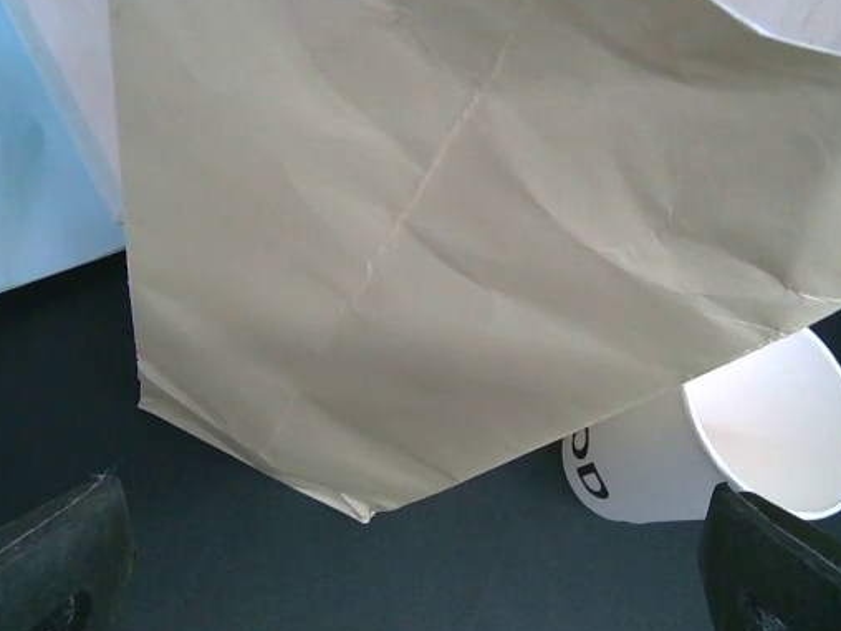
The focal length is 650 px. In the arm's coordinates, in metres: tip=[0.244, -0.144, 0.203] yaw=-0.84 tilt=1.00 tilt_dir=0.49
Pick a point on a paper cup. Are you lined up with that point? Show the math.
Paper cup: pixel (770, 426)
Going straight down, the gripper lands at: (250, 606)
Offset right in the picture ≈ 0.203 m
Offset up in the picture ≈ 0.072 m
Picture right, in the arm's axes = (cos(yaw), sin(yaw)) = (cos(-0.84), sin(-0.84)) = (0.667, -0.745)
Picture up, in the arm's axes = (-sin(yaw), cos(yaw)) = (0.745, 0.667)
Move = offset right · picture right + offset up · picture up = 0.203 · (0.667, -0.745) + 0.072 · (0.745, 0.667) = (0.189, -0.103) m
Target = tip + move = (0.244, -0.144) + (0.189, -0.103) = (0.433, -0.247) m
Length of the move = √(0.189² + (-0.103)²) = 0.215 m
Lined up (within 0.02 m)? 0.215 ≥ 0.02, so no
